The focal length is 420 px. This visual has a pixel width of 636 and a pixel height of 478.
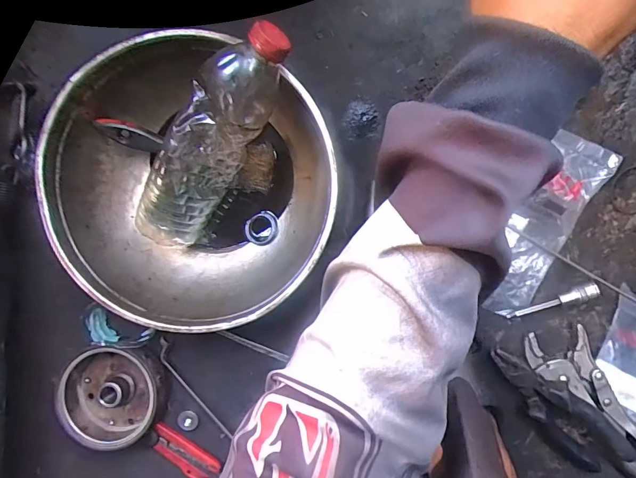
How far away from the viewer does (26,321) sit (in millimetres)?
442

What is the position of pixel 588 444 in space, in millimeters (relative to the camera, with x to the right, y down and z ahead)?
(307, 232, 478)

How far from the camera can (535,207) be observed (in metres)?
0.44

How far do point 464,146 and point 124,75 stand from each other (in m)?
0.34

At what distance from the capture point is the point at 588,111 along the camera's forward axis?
1.412ft

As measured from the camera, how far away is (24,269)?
438 millimetres

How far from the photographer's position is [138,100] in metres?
0.42

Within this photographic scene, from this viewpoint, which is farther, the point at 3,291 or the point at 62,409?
the point at 62,409

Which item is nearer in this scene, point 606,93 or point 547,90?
point 547,90

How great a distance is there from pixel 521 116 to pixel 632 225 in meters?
0.41

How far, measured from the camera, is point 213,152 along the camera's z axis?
371mm

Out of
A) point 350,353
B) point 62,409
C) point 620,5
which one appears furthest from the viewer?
point 62,409

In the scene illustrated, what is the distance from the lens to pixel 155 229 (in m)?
0.41

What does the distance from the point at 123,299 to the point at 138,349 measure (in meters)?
0.10

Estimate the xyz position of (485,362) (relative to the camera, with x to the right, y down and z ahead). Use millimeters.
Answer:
(187, 138, 470)

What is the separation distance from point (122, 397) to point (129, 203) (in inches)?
8.20

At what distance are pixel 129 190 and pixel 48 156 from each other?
90 mm

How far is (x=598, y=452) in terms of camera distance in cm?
48.2

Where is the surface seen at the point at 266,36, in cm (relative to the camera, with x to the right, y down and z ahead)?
(-3.8, -14.8, 30.8)

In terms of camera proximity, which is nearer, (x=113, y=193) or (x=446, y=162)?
(x=446, y=162)

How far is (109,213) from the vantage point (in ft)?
1.39

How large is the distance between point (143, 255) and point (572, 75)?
0.40 metres

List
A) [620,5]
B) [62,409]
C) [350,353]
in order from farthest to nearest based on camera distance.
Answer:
[62,409] > [350,353] > [620,5]
